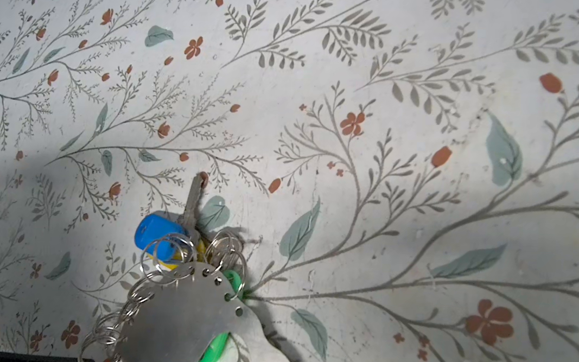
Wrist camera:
What's the distance from my viewpoint to pixel [339, 304], in inches? Number only. Answer: 6.4
What's the distance from my viewpoint to pixel [420, 32], in inches? Number only. Answer: 7.6
What's the distance from my viewpoint to pixel [519, 145], in inches? Number only. Answer: 6.0
What's the distance from my viewpoint to pixel [140, 65], in inches? Number only. Answer: 11.7
What's the distance from my viewpoint to pixel [357, 56], in inches? Number only. Answer: 8.1
